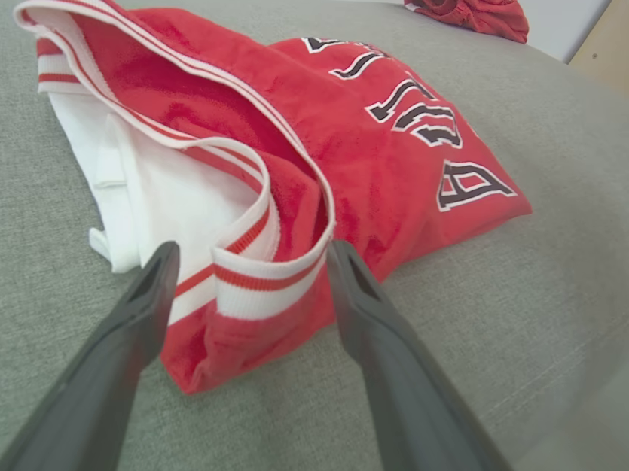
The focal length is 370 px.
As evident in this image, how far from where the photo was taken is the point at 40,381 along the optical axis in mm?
103

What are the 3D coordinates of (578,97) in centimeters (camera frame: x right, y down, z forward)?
(28.0, -14.8, 43.0)

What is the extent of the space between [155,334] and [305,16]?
15.12 inches

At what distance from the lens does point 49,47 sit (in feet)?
0.477

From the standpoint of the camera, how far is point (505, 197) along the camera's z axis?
220mm

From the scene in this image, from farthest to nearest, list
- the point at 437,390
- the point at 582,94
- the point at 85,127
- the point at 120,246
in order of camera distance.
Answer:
the point at 582,94 → the point at 85,127 → the point at 120,246 → the point at 437,390

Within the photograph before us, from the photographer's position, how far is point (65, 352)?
0.110m

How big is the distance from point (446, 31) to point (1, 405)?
543 mm

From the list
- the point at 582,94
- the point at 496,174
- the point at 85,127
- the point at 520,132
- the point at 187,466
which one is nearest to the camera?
the point at 187,466

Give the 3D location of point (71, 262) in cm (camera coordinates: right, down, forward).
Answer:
(-9.4, 1.1, 12.8)

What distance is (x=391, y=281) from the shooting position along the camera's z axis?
0.181 meters

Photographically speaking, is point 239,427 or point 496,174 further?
point 496,174

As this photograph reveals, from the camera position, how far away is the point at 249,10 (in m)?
0.347

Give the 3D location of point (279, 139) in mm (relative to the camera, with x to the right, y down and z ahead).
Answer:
(-15, -43, 165)

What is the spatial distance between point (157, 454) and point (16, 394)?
0.159 feet

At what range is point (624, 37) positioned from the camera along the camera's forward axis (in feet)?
3.746

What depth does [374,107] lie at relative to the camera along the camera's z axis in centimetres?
20.7

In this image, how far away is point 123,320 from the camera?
0.240 feet

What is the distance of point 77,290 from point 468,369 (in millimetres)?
162

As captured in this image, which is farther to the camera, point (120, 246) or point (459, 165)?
point (459, 165)

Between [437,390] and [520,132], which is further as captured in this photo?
[520,132]

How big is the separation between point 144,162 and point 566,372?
212 millimetres

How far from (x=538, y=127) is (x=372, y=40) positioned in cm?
16.5
